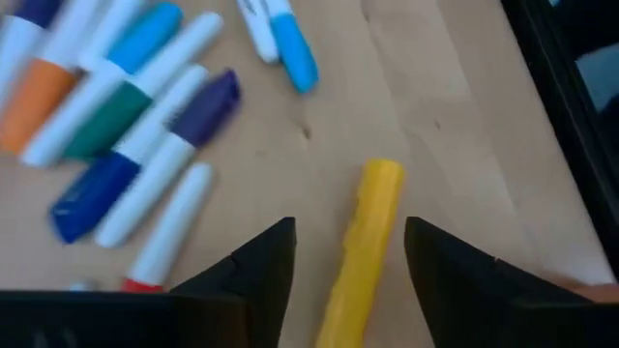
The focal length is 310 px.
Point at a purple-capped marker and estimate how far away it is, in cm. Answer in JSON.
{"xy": [185, 130], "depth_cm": 13.0}
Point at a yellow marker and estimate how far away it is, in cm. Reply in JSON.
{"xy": [367, 243], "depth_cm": 13.2}
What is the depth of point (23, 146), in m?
0.119
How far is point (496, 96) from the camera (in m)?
0.181
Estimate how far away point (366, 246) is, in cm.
13.1
